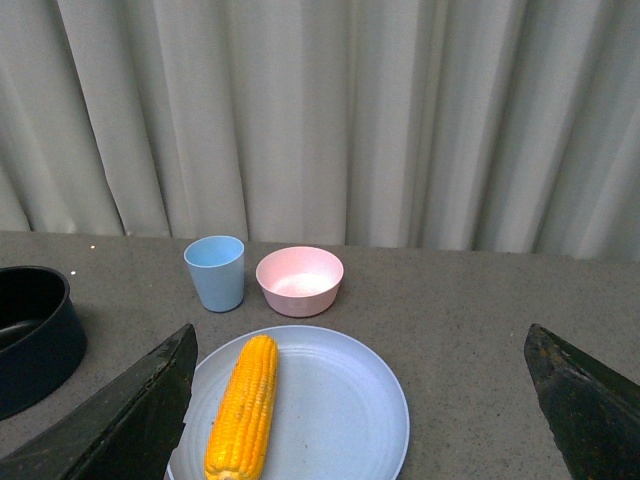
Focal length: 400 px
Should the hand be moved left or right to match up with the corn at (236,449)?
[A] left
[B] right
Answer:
[A]
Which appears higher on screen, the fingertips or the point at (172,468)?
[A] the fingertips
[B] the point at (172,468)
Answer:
[A]
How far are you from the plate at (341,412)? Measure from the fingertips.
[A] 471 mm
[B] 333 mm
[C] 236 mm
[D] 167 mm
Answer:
[B]
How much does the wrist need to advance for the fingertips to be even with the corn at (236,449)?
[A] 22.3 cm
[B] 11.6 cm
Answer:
[B]
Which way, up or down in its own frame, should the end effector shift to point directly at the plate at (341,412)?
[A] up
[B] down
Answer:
[B]
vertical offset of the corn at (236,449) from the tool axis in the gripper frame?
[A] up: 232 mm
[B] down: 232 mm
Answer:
[B]
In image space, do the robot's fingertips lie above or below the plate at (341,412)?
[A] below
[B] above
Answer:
[B]
